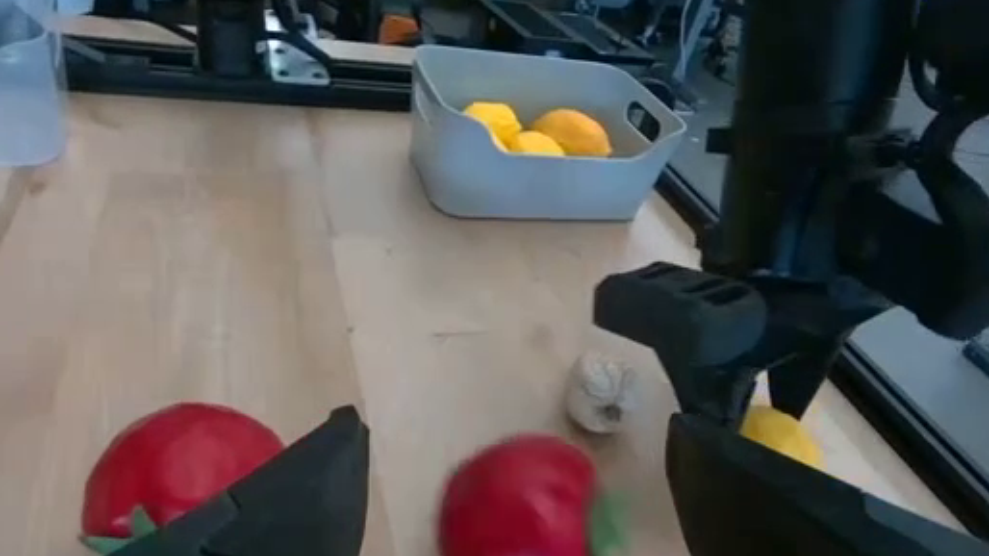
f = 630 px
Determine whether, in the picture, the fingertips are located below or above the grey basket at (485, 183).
below
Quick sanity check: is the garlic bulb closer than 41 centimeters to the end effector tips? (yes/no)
yes
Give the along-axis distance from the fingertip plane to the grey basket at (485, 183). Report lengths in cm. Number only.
35.8
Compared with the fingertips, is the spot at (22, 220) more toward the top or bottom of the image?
top
